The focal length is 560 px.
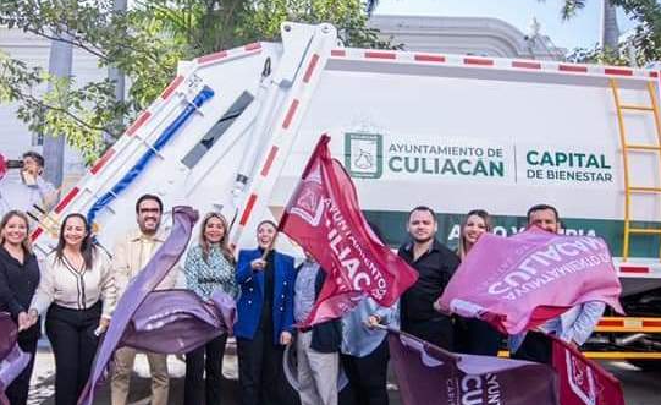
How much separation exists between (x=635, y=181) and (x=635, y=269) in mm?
829

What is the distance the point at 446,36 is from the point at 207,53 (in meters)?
15.0

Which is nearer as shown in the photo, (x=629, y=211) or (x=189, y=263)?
(x=189, y=263)

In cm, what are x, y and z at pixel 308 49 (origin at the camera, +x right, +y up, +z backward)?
(-23, 135, -510)

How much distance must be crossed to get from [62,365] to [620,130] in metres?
5.41

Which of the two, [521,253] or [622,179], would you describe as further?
[622,179]

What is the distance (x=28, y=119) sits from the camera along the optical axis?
274 inches

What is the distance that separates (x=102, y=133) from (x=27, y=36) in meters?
13.9

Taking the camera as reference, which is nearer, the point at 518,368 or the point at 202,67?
the point at 518,368

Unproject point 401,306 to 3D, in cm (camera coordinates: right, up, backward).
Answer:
(50, -78, -433)

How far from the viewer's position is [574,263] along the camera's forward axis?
3.24 m

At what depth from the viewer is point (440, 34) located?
20.4 m

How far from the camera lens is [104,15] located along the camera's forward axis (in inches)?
271

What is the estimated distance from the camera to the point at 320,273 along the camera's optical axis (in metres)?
4.21

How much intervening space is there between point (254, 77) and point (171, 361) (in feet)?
13.3

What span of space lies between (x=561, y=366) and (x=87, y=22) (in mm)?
6390

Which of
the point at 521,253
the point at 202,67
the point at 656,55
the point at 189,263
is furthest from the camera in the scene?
the point at 656,55

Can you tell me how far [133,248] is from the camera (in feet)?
13.5

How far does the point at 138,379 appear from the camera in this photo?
19.8ft

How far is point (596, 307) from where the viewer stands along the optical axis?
12.0 feet

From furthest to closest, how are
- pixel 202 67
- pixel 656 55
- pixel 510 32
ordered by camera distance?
pixel 510 32
pixel 656 55
pixel 202 67

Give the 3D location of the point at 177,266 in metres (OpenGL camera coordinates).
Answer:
(-1.17, -0.48, -4.12)

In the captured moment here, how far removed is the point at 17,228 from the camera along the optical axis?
3710 millimetres
